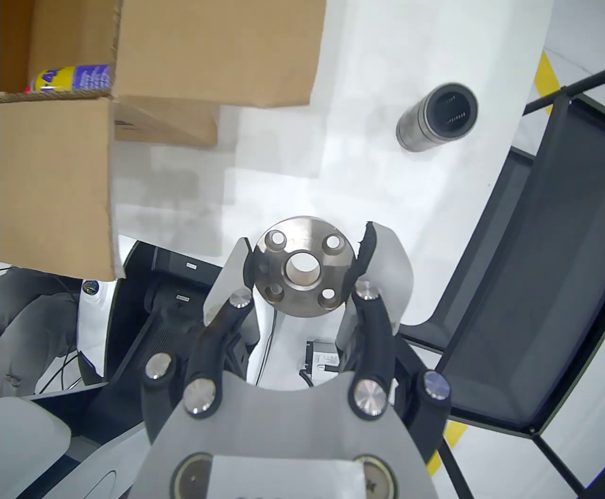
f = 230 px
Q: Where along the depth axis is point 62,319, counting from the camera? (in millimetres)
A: Roughly 608 millimetres from the viewpoint.
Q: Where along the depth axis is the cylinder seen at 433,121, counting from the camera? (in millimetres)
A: Roughly 195 millimetres from the viewpoint.
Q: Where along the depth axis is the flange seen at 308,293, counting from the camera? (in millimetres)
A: Roughly 113 millimetres from the viewpoint.
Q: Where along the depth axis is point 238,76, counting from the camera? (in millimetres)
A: Roughly 116 millimetres from the viewpoint.
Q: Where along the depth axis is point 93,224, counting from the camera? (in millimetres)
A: Roughly 141 millimetres from the viewpoint.
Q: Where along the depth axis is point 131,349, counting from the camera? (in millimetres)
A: Roughly 652 millimetres from the viewpoint.
